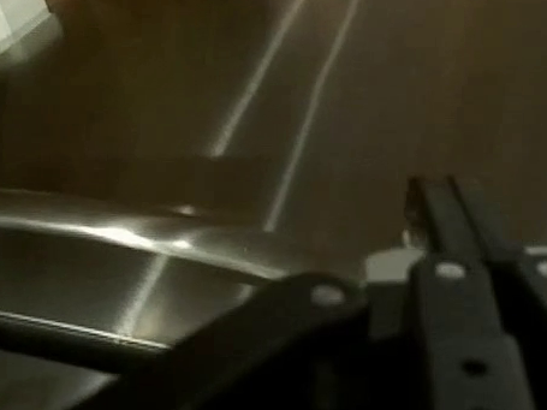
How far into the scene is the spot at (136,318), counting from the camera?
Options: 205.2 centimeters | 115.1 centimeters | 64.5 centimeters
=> 64.5 centimeters
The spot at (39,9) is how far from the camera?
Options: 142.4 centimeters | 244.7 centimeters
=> 142.4 centimeters
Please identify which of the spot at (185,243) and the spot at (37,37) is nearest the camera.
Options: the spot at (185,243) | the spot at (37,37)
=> the spot at (185,243)
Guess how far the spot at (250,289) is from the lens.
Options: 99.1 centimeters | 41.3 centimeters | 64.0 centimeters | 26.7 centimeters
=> 64.0 centimeters
